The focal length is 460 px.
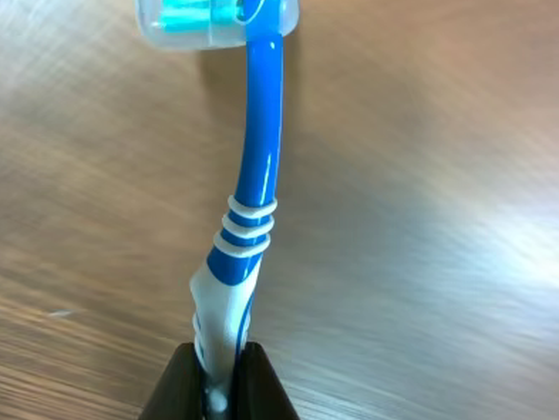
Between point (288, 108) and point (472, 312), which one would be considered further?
point (472, 312)

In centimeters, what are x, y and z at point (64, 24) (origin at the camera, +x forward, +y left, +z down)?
(9.5, 4.7, -4.0)

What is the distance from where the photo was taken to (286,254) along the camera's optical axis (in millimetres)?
128

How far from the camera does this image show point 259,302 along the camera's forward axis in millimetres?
132

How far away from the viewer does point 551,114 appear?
131 mm

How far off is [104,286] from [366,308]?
0.07m

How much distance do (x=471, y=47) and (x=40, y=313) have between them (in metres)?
0.13

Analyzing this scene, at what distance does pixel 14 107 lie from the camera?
98mm

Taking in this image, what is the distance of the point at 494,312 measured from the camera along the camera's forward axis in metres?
0.15

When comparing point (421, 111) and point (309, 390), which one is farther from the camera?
point (309, 390)

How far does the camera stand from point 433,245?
0.451 ft

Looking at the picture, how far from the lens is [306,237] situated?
12.8cm

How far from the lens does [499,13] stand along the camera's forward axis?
11.7 cm

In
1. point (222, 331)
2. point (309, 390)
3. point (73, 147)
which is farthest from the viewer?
point (309, 390)

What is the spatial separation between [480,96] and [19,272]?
0.417 feet

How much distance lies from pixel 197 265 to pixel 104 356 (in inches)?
1.52

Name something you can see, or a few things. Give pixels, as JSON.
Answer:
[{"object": "blue toothbrush", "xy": [258, 130]}]

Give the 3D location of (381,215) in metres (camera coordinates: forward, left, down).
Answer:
(0.130, -0.027, 0.002)
